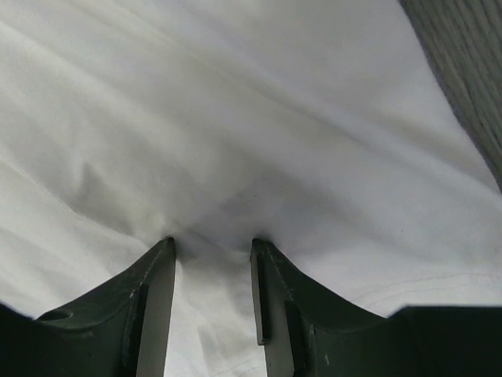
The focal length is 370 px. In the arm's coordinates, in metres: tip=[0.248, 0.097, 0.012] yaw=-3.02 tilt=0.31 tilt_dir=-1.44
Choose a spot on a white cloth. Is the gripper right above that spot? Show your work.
White cloth: at (101, 117)
Spot straight below the gripper: (215, 250)
Gap right in the image ≈ -0.037 m
Gap up in the image ≈ 0.054 m
Image right, in the arm's axes = (cos(yaw), sin(yaw)) = (cos(-3.02), sin(-3.02)) = (-0.993, -0.121)
Image up, in the arm's axes = (-sin(yaw), cos(yaw)) = (0.121, -0.993)
Move = gap right × image right + gap up × image up = -0.037 × (-0.993, -0.121) + 0.054 × (0.121, -0.993) = (0.043, -0.049) m
Target = tip + move = (0.248, 0.097) + (0.043, -0.049) = (0.291, 0.048) m
Length of the move = √(0.043² + (-0.049)²) = 0.065 m
Lined up (within 0.02 m)? 0.065 ≥ 0.02, so no
